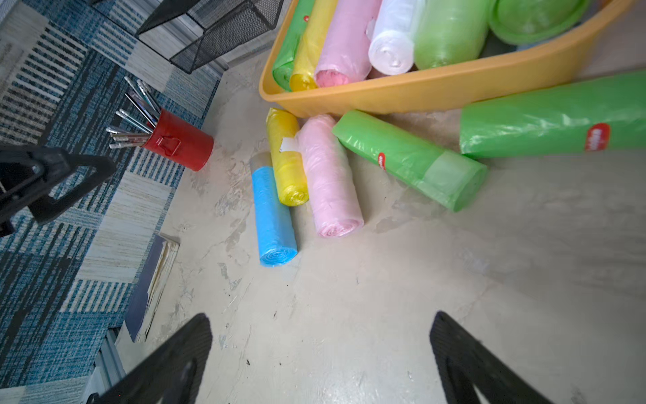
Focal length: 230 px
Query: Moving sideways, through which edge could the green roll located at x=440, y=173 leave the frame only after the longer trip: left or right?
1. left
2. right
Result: 1. left
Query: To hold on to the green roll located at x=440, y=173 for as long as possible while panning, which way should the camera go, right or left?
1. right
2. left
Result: 1. right
